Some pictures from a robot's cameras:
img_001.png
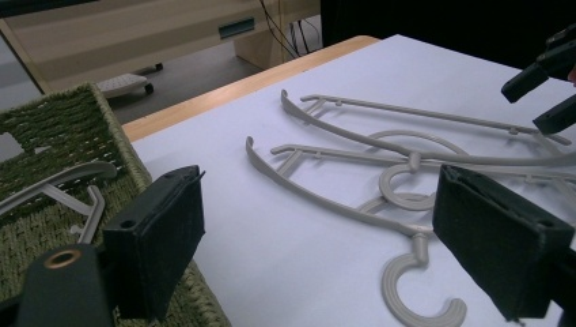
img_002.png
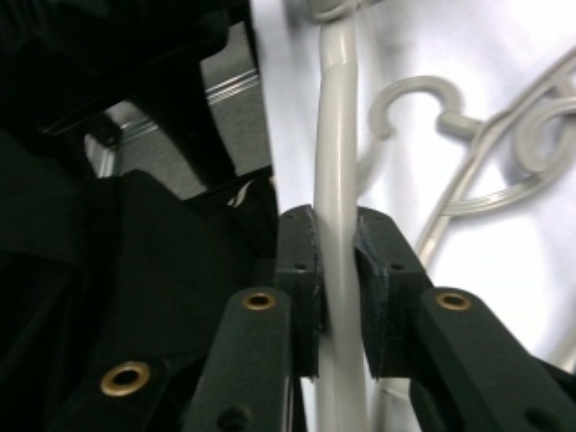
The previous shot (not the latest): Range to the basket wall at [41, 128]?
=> 29.2 cm.
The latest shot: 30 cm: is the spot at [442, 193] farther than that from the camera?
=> No.
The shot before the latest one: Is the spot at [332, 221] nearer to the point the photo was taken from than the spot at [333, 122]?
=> Yes.
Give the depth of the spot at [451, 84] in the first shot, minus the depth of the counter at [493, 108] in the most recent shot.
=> 24.6 cm.
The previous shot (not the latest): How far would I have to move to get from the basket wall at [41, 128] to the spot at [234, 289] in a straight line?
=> 25.0 cm.
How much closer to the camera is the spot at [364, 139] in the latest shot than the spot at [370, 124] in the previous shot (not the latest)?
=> 14.1 cm.
